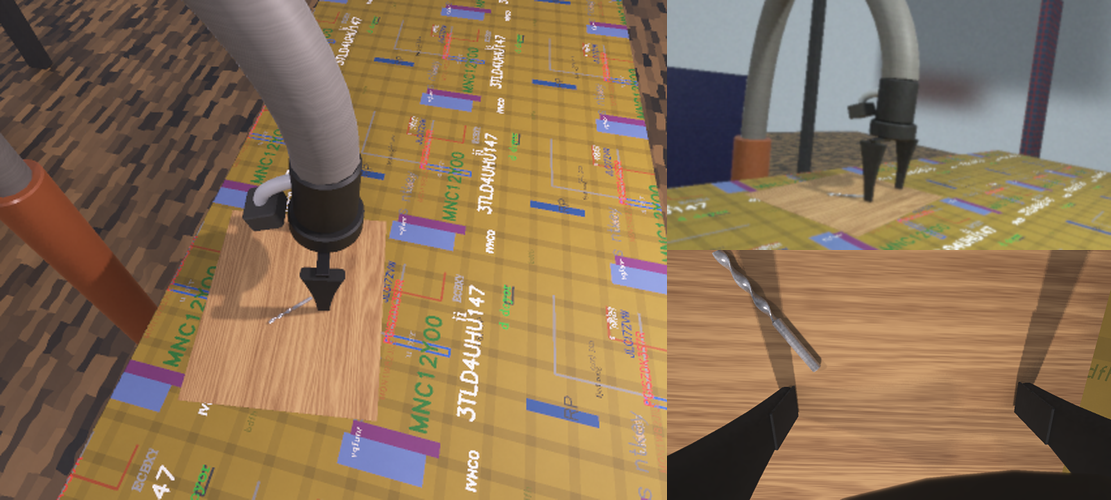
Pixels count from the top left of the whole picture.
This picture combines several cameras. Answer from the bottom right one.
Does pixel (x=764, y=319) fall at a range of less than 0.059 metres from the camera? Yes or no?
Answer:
no
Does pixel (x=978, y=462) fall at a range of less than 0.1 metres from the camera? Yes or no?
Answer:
no
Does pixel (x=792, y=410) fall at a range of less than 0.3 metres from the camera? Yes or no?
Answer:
yes
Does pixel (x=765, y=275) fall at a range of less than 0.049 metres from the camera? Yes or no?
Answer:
no
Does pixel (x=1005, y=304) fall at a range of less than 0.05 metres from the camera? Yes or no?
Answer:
no
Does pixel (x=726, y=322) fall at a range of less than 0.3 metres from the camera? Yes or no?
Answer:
yes
